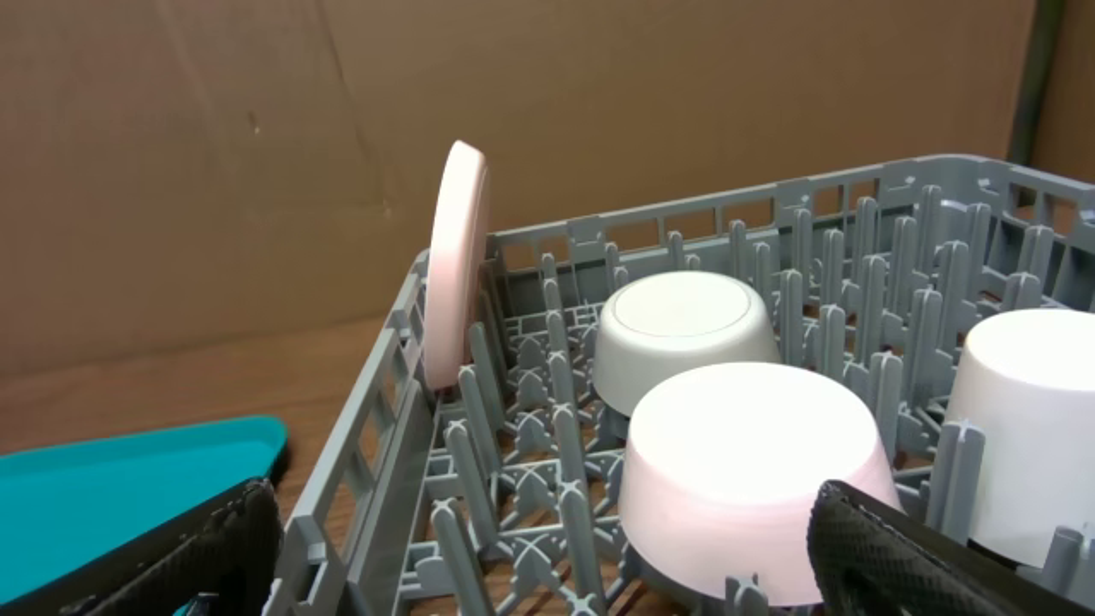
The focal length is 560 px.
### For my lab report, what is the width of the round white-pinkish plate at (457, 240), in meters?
0.031

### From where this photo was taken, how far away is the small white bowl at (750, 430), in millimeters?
224

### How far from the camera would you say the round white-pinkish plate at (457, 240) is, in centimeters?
33.3

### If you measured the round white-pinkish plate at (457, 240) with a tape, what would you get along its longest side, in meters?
0.158

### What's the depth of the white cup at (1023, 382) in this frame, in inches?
7.9

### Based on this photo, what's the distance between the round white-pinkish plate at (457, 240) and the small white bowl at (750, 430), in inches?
7.7

